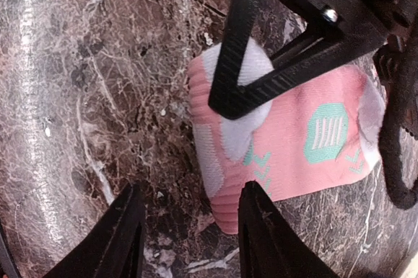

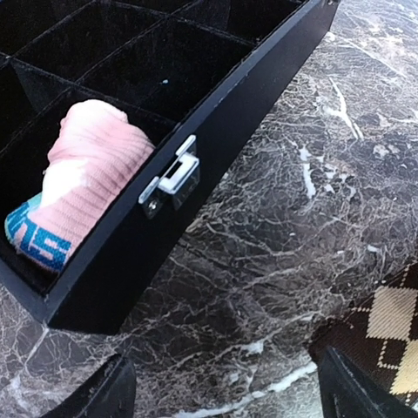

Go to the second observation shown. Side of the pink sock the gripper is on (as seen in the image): right
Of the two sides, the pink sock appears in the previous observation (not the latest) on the right.
